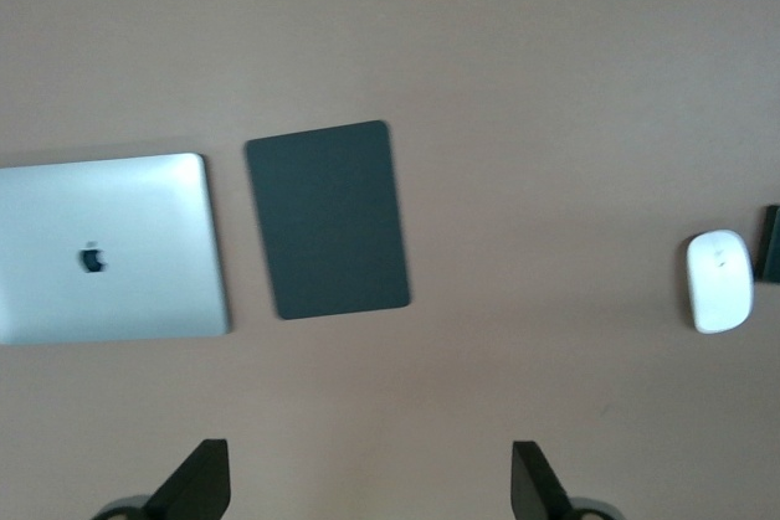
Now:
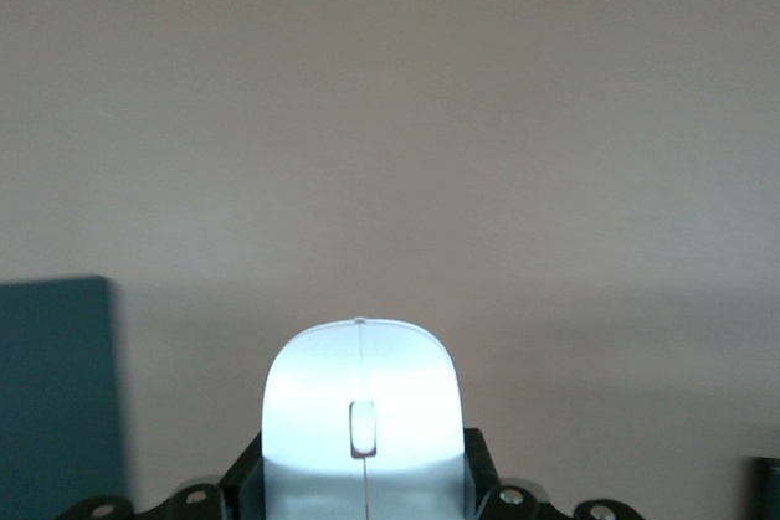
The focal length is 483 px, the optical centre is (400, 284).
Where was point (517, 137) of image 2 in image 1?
[638, 18]
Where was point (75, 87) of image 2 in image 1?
[359, 0]
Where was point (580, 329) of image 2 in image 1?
[670, 136]
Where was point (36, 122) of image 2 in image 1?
[336, 25]
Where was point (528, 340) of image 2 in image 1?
[639, 145]
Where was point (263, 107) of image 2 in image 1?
[481, 7]
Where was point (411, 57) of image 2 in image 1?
out of view
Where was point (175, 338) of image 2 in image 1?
[429, 157]
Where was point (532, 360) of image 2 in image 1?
[641, 156]
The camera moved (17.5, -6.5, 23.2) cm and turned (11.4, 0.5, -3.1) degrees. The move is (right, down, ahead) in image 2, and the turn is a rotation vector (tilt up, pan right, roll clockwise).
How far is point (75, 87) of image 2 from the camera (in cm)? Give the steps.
In image 1: (359, 0)
Lens distortion: small
With the camera's turn undone = (359, 0) rotated by (-11.4, -0.5, 3.1) degrees = (370, 115)
Parallax in x = 370 - 75 = 295 px
Pixels from centre = 370 - 400 = -30 px
Depth = (focal length * move right - pixels from centre * move ahead) / parallax = (483 * 17.5 - (-30) * 23.2) / 295 = (8452.5 - (-696)) / 295 = 9148.5 / 295 = 31.0 cm
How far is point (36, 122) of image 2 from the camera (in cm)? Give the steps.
In image 1: (336, 25)
Lens distortion: small
With the camera's turn undone = (336, 25) rotated by (-11.4, -0.5, 3.1) degrees = (348, 135)
Parallax in x = 348 - 36 = 312 px
Pixels from centre = 348 - 400 = -52 px
Depth = (focal length * move right - pixels from centre * move ahead) / parallax = (483 * 17.5 - (-52) * 23.2) / 312 = (8452.5 - (-1206.4)) / 312 = 9658.9 / 312 = 31.0 cm
